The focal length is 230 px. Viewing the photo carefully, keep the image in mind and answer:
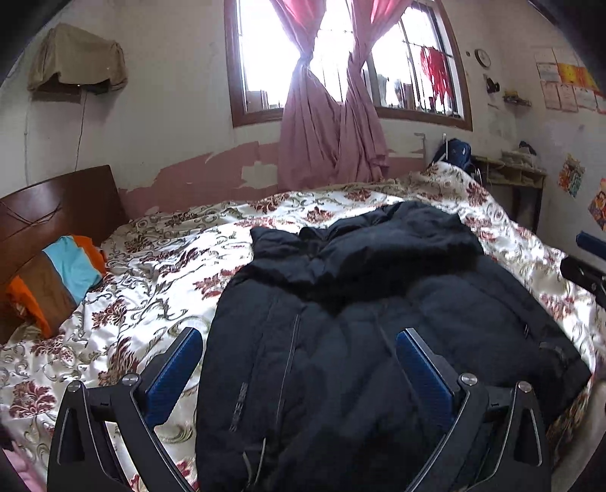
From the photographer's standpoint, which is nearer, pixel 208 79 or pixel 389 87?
pixel 208 79

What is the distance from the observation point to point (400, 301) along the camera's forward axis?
319 millimetres

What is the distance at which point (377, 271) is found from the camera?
364mm

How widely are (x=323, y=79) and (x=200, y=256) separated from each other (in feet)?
4.318

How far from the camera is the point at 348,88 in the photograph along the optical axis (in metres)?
1.111

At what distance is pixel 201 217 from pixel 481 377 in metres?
1.144

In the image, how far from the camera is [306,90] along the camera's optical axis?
1.073 meters

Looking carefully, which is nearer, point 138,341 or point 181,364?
point 181,364

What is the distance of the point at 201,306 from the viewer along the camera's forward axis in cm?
33.2

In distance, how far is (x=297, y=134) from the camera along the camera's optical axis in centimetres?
119.5

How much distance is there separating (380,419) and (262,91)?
5.101 ft

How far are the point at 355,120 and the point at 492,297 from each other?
4.278 feet

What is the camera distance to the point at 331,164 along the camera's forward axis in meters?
1.285

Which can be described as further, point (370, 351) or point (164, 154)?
point (164, 154)

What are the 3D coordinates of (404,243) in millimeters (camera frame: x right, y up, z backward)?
(177, 32, -365)

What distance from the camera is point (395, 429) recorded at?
0.141 metres

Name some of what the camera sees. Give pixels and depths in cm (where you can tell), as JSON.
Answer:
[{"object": "floral bedspread", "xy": [159, 273]}, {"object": "large black padded jacket", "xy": [360, 322], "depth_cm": 29.7}]

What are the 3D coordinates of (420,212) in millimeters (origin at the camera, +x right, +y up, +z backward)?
(287, 121, -491)
